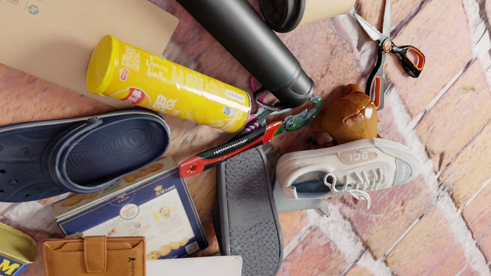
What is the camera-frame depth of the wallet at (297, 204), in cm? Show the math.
Edges: (272, 184), (329, 215)
Actual span parallel to the image plane ~ 12.1 cm
Apparent span = sqrt((329 - 272)**2 + (215 - 184)**2) = 65 px
Focal length ~ 390 px
Distance from the camera = focal length * actual span / apparent span = 390 * 12.1 / 65 = 72.6 cm
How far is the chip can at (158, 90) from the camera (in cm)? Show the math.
Edges: (90, 59), (245, 123)
Actual span parallel to the image plane ~ 22.4 cm
Apparent span = sqrt((245 - 90)**2 + (123 - 59)**2) = 168 px
Distance from the camera = focal length * actual span / apparent span = 390 * 22.4 / 168 = 52.0 cm
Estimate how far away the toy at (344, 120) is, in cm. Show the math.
Edges: (311, 121), (378, 121)
Actual span parallel to the image plane ~ 12.4 cm
Apparent span = 378 - 311 = 67 px
Distance from the camera = focal length * actual span / apparent span = 390 * 12.4 / 67 = 72.2 cm
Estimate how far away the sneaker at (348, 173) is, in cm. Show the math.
Edges: (281, 189), (421, 164)
Actual span parallel to the image plane ~ 22.9 cm
Apparent span = sqrt((421 - 281)**2 + (189 - 164)**2) = 142 px
Distance from the camera = focal length * actual span / apparent span = 390 * 22.9 / 142 = 62.9 cm
